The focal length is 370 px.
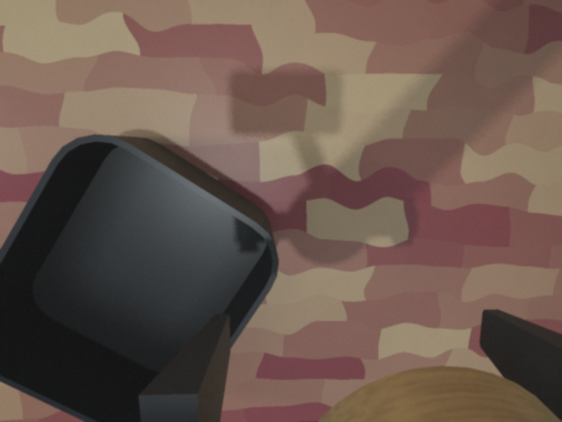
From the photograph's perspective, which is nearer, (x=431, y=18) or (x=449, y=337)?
(x=431, y=18)

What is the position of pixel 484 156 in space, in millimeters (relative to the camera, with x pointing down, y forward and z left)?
(-40, 269, -148)

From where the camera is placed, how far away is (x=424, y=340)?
11.50 inches

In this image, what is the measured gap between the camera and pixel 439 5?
0.248 meters

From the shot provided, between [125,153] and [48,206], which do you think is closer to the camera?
[48,206]

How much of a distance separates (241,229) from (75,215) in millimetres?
112

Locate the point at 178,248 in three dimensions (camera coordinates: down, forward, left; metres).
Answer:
(0.026, 0.260, 0.072)

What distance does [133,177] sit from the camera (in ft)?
0.816

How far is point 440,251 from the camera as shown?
28.0 centimetres

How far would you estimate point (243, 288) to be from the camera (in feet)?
0.837

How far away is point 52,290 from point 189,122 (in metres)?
0.152

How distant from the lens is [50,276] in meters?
0.256

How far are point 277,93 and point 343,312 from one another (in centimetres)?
16.8

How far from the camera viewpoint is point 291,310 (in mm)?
278

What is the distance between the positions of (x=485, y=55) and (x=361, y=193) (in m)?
0.127

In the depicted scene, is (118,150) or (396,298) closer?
(118,150)

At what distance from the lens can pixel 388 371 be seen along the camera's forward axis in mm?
294

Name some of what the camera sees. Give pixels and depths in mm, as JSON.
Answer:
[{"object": "bin", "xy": [123, 272], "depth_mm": 260}]
